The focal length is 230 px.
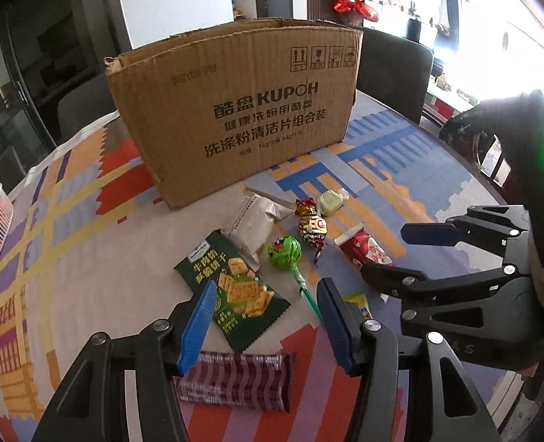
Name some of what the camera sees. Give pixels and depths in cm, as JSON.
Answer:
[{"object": "purple striped bar", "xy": [234, 381], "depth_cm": 12.4}]

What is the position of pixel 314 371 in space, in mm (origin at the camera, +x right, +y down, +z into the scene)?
(31, 106, 132)

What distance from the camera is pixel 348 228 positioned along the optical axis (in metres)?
0.20

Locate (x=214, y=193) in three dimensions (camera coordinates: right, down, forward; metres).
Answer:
(-0.061, -0.030, 0.230)

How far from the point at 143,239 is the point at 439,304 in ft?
0.80

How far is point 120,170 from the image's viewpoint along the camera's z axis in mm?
271

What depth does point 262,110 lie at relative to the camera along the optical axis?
0.594 ft

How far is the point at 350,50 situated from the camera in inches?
6.49

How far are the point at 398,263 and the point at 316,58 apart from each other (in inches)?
7.75

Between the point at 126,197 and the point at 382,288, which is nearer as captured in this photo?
the point at 382,288

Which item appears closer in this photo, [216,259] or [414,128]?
[216,259]

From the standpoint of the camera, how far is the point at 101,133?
366 mm

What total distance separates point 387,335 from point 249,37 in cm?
19.1

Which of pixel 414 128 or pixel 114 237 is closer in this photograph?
pixel 114 237

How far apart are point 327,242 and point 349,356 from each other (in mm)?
133

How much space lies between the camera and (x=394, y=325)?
14.6cm

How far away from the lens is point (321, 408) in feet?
0.38

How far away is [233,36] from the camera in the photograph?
4.58 inches
